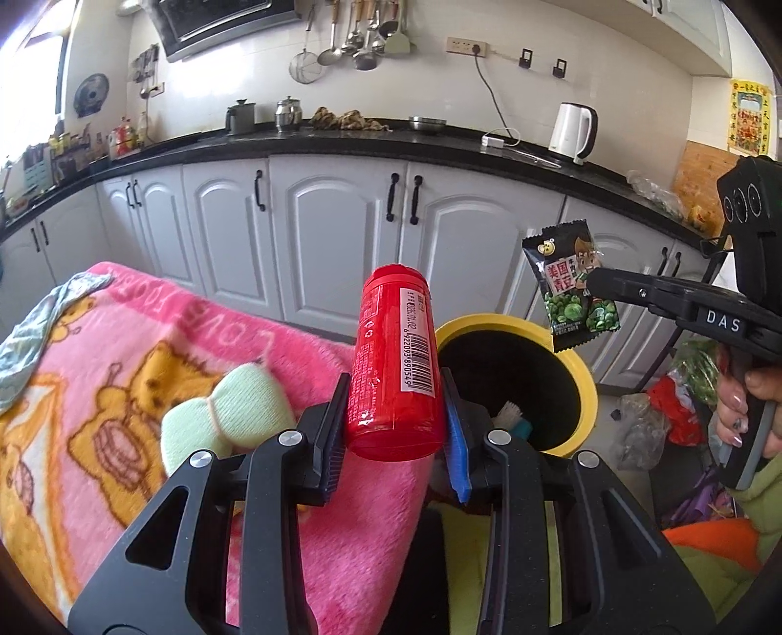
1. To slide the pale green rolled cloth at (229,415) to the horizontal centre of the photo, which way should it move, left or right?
Right
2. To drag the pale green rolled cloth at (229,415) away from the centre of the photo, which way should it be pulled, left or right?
Left
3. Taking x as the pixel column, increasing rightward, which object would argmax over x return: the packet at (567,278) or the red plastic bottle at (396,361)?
The packet
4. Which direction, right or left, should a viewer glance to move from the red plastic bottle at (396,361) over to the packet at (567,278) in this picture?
Right
